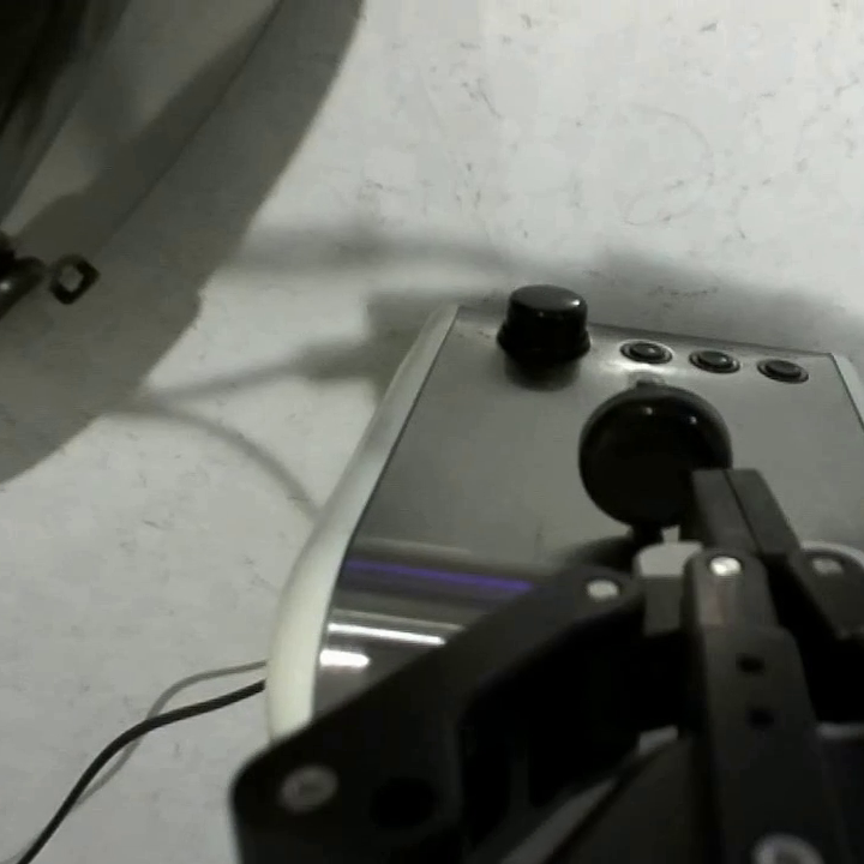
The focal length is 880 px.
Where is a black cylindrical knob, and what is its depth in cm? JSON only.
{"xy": [545, 324], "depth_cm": 26.7}
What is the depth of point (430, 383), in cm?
25.2
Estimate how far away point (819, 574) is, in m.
0.125
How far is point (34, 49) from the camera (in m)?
0.148
